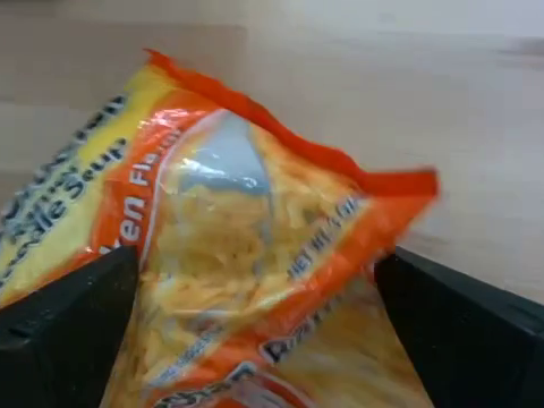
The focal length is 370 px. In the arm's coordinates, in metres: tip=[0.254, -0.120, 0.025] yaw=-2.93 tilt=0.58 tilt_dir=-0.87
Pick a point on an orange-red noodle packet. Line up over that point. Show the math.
Orange-red noodle packet: at (209, 215)
Where the gripper would land: (267, 268)
Error right in the image ≈ -0.012 m
Error up in the image ≈ 0.014 m
Image right, in the arm's axes = (cos(yaw), sin(yaw)) = (cos(-2.93), sin(-2.93)) = (-0.978, -0.210)
Image up, in the arm's axes = (-sin(yaw), cos(yaw)) = (0.210, -0.978)
Move = error right × image right + error up × image up = -0.012 × (-0.978, -0.210) + 0.014 × (0.210, -0.978) = (0.015, -0.011) m
Goal = tip + move = (0.254, -0.120) + (0.015, -0.011) = (0.269, -0.131) m
Length of the move = √(0.015² + (-0.011)²) = 0.019 m
Already lined up (within 0.02 m)? 0.019 < 0.02, so yes
